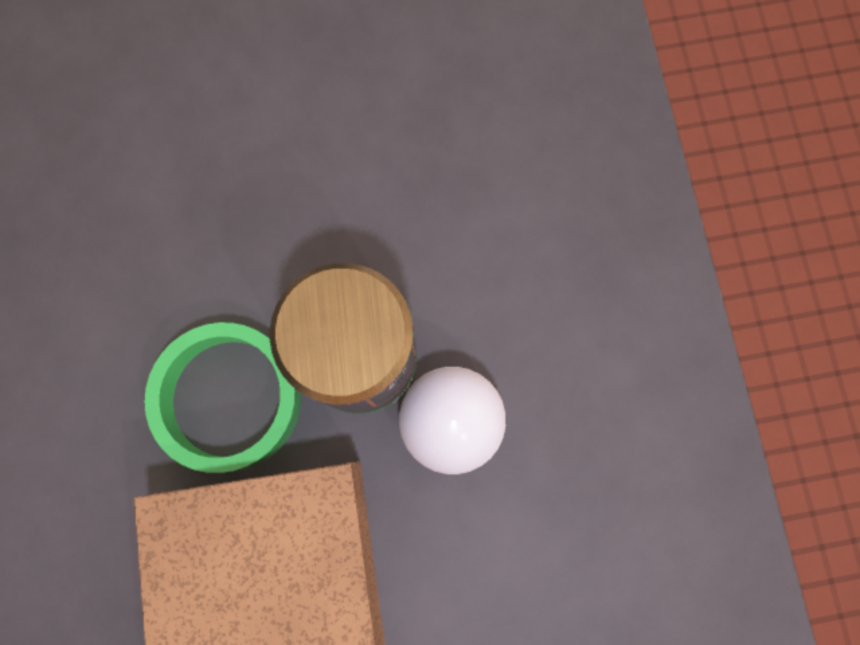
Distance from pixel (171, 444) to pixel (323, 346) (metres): 0.145
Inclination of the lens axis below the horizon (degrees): 80
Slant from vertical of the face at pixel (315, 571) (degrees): 90
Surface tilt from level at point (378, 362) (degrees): 0
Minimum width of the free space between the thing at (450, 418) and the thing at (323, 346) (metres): 0.004
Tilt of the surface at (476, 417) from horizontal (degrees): 24
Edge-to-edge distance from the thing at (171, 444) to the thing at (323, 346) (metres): 0.006
